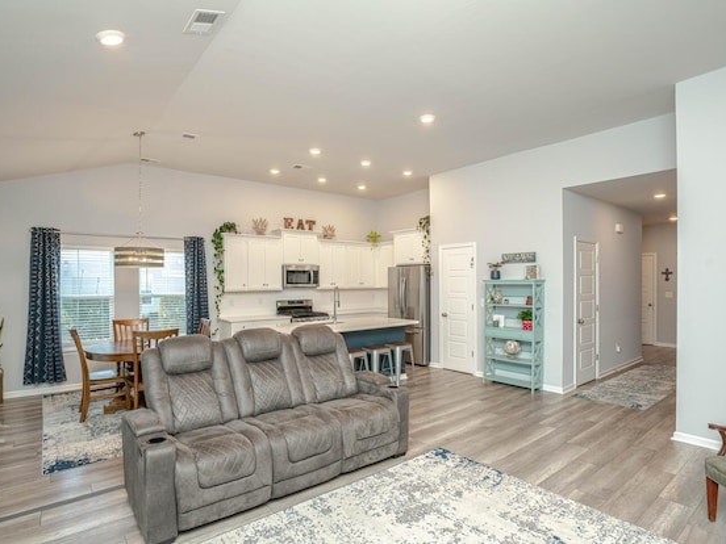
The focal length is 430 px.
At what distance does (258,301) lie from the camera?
781cm

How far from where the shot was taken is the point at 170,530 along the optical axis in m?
2.55

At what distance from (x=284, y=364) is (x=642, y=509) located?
114 inches

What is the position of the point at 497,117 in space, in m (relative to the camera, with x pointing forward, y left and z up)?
(4.90, -1.52, 1.74)

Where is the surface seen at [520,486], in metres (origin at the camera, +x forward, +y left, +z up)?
(3.28, -1.18, -1.62)

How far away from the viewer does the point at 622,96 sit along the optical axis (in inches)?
175

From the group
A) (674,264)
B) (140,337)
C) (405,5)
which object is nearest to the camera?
(405,5)

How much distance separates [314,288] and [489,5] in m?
6.20

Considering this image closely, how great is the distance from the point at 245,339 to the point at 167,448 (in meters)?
1.33

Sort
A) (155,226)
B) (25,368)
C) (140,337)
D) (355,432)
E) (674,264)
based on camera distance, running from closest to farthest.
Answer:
(355,432)
(140,337)
(25,368)
(155,226)
(674,264)

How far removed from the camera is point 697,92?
162 inches

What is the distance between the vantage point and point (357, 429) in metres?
3.43

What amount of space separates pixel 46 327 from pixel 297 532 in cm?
509

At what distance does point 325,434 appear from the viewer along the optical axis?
3.24 m

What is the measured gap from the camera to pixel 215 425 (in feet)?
10.9

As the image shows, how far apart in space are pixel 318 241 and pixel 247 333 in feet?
15.5

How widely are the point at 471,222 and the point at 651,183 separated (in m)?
2.41

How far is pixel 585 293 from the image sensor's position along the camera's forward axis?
256 inches

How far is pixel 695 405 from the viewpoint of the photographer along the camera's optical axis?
13.5 ft

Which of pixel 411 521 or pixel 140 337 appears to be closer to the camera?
pixel 411 521

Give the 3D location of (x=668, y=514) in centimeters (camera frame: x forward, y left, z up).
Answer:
(294, -204, -162)

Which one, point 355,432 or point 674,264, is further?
point 674,264
